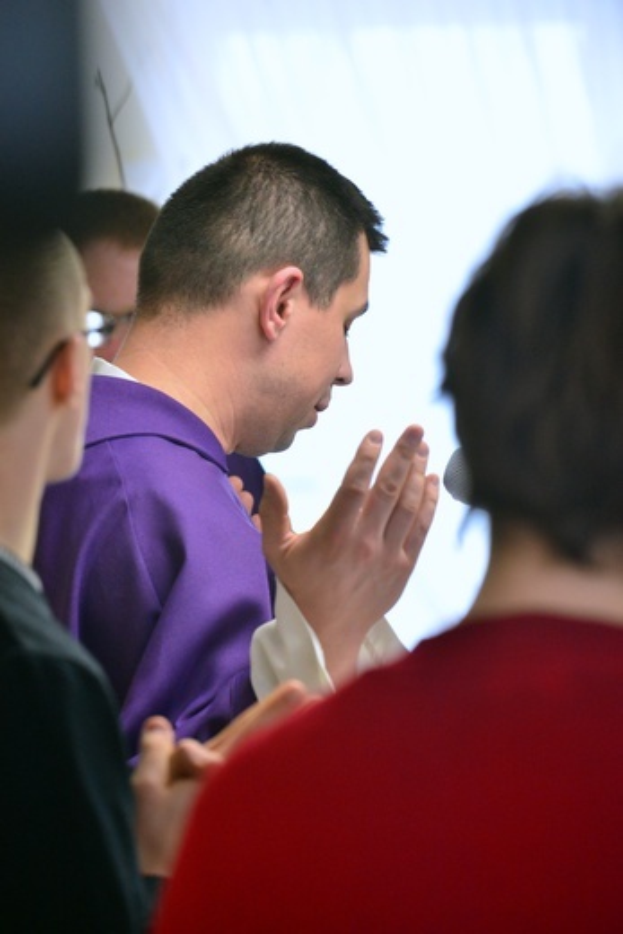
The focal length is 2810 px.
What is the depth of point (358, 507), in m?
1.790
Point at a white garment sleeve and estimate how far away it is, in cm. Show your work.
Pixel: (306, 649)
Opposite edges: (252, 651), (406, 649)
Span in the image = √((406 - 252)² + (651 - 649)²) = 154 px
Physical span ≈ 10.0 cm
Distance from the camera = focal length · physical span / span in the image = 2810 · 10.0 / 154 = 182.5 cm
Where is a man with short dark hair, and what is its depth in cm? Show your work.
Pixel: (209, 403)
Opposite edges: (193, 731), (273, 144)
Span in the image = √((273 - 193)² + (731 - 144)²) = 592 px
Physical span ≈ 41.6 cm
Distance from the camera = focal length · physical span / span in the image = 2810 · 41.6 / 592 = 197.5 cm
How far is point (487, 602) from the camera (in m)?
1.305
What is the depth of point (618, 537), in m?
1.299
